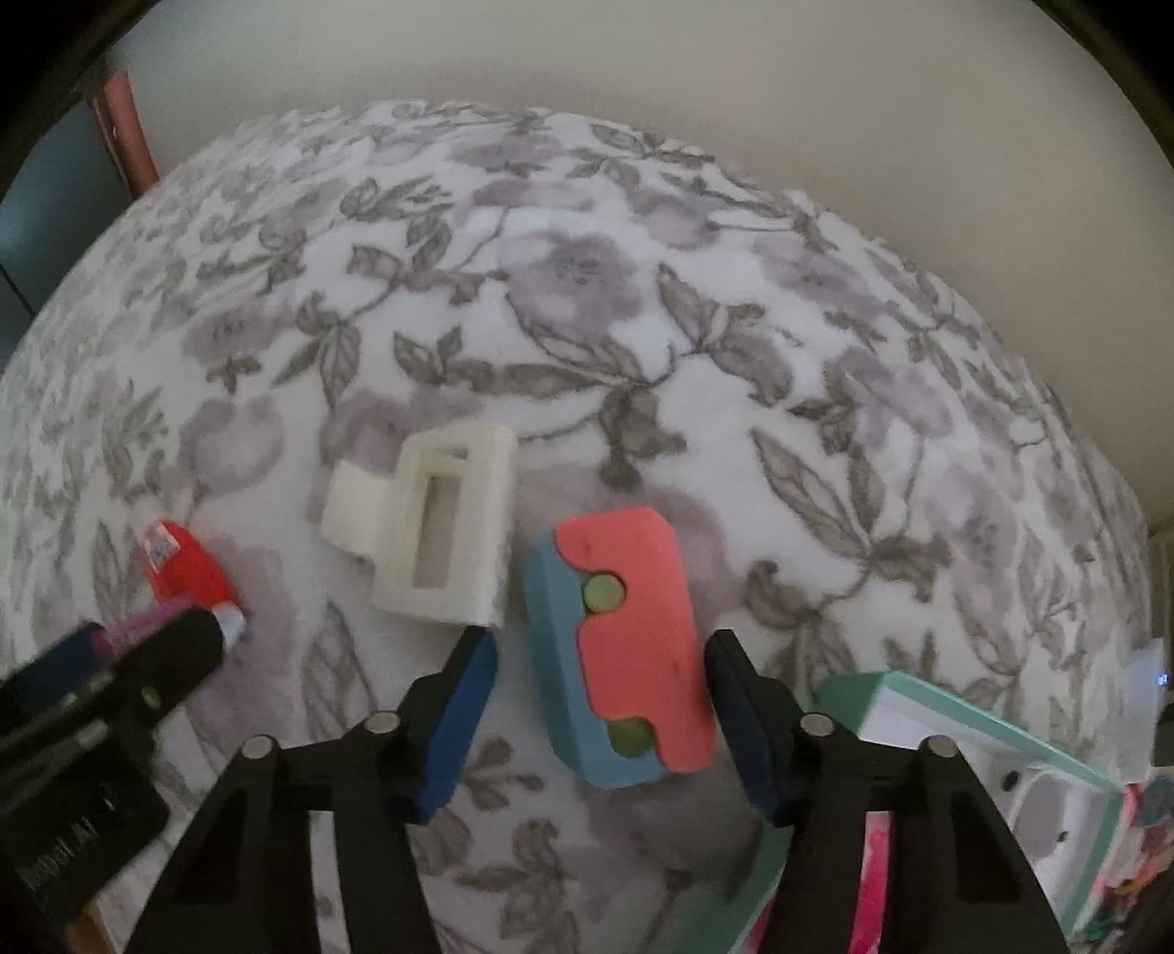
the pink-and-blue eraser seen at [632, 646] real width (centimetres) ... 4.3
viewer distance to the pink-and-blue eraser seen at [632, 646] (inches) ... 4.2
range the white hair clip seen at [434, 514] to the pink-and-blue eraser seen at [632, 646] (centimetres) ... 6.0
